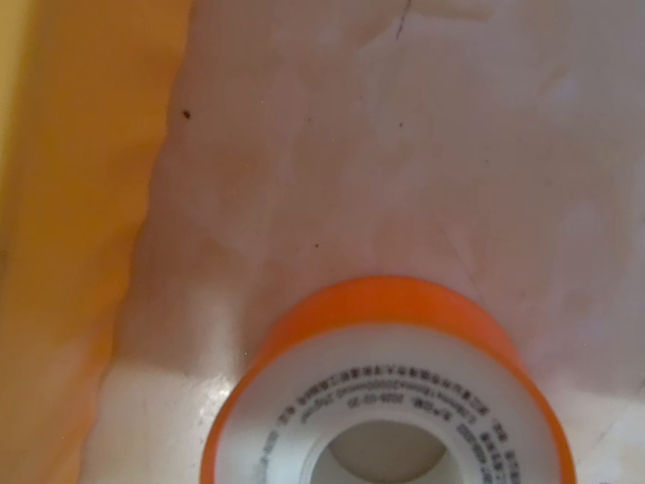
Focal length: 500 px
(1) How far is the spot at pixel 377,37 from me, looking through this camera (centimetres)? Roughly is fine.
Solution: 10 cm
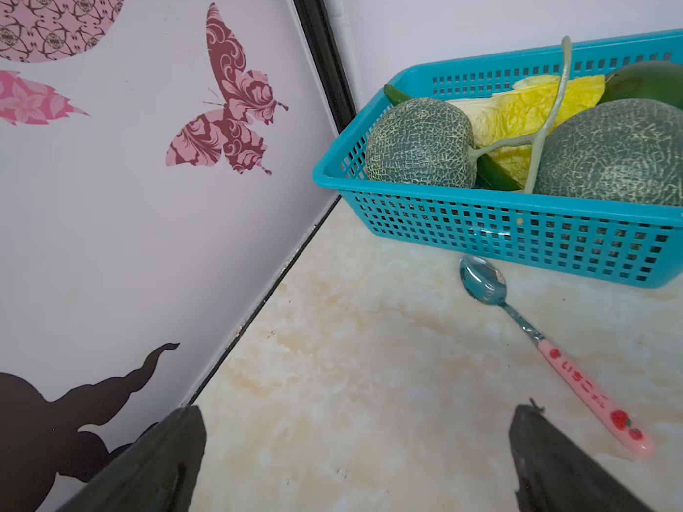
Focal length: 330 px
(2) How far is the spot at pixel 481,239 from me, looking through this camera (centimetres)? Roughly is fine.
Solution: 30 cm
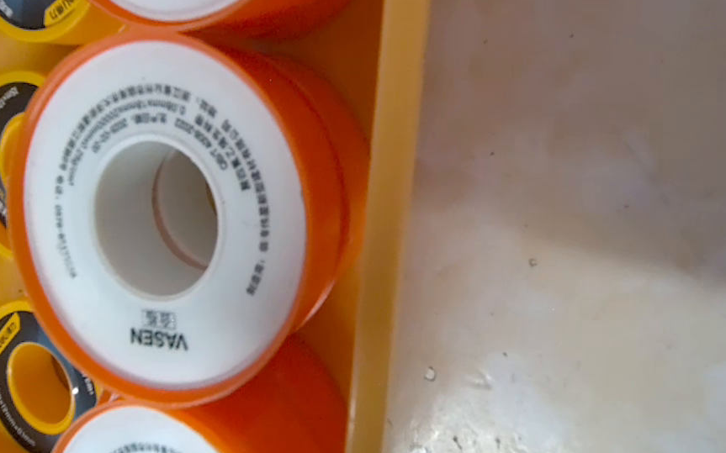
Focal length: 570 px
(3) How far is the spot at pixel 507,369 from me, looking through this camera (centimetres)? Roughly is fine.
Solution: 15 cm
